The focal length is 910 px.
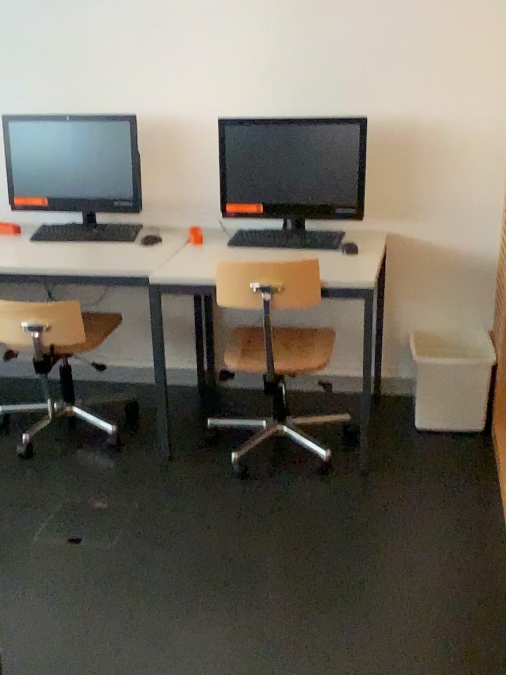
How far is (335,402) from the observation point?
3828mm

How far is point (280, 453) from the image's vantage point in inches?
135

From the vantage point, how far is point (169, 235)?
3.89 metres

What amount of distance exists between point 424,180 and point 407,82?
392 mm

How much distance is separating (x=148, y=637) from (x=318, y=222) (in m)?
1.85

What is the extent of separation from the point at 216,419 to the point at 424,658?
1.61 m

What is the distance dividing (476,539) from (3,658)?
59.0 inches

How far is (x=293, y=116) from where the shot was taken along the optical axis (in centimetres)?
376

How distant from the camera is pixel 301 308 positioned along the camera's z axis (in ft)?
10.7

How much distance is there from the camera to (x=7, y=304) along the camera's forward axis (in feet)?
12.3

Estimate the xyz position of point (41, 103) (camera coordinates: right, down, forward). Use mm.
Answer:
(-907, -1000, 3942)

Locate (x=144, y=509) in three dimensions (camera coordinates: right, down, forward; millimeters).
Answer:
(-380, 597, 3131)

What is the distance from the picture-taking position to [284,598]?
2.59 metres

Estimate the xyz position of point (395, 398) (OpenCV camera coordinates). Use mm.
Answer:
(633, 270, 4040)

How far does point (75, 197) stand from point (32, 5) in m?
0.80

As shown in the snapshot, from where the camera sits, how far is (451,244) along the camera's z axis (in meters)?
3.82

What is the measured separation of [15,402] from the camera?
13.4ft
